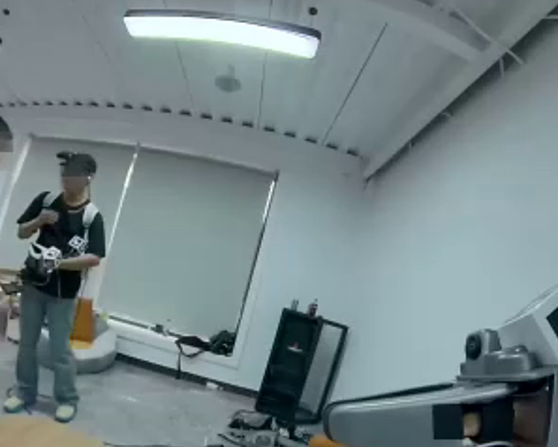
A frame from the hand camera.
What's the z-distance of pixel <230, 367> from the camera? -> Depth: 262.4 cm.
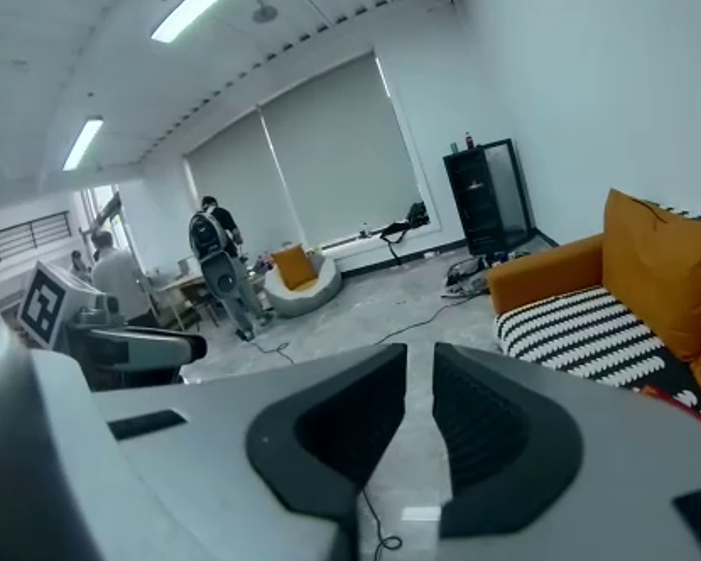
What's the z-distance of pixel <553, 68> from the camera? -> Depth: 70.2 cm.
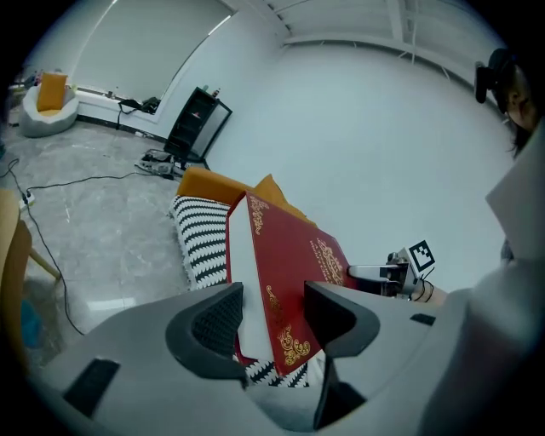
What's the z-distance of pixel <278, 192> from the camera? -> Depth: 86.6 cm.
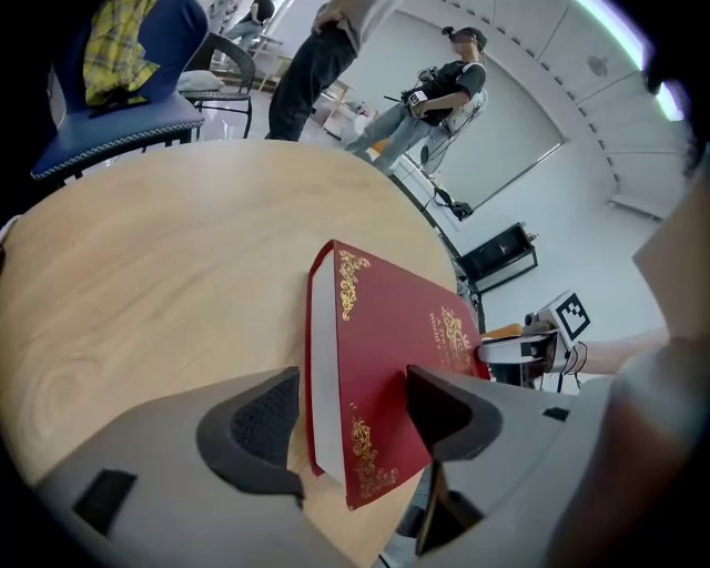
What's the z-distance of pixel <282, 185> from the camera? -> Depth: 20.2 cm.
